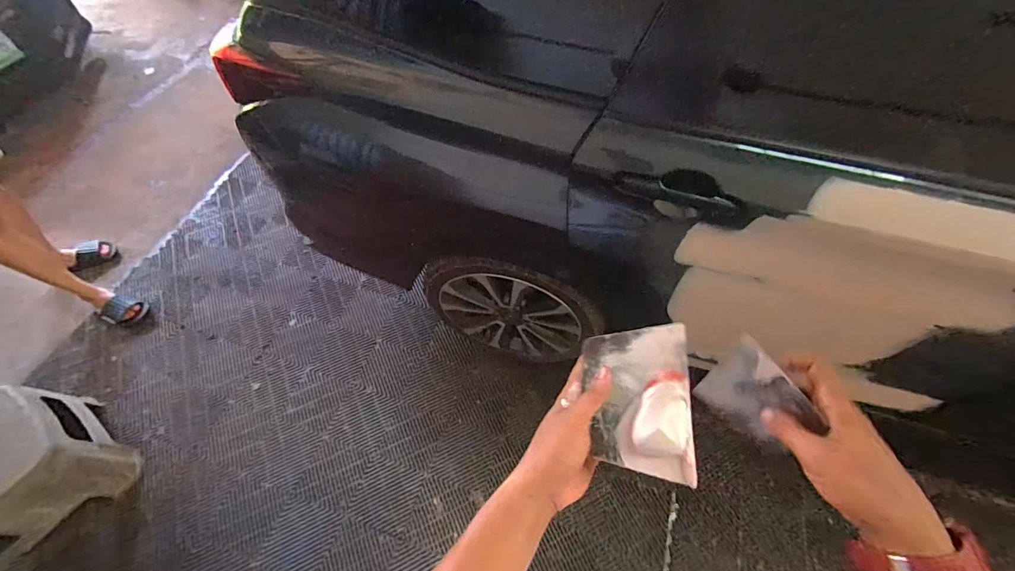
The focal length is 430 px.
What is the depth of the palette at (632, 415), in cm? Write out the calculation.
Opposite edges: (672, 322), (684, 486)
Physical span ≈ 15.7 cm
Span in pixels = √((684 - 672)² + (486 - 322)²) = 164 px
Depth = focal length × physical span / span in pixels = 430 × 15.7 / 164 = 41.2 cm
